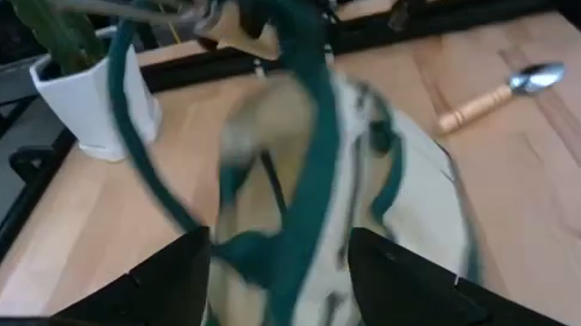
Prompt: Assuming x increases rightward, does the wooden tool handle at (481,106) have a larger x-coordinate than the image's centre pixel?
Response: Yes

Prompt: Which way should the gripper move sideways to bump into the wooden tool handle, right or left, from the camera's view?
Response: Right

Prompt: To slide the plant pot at (74,94) away from the centre of the photo, which side of it should you push on, right or left?
Response: Right

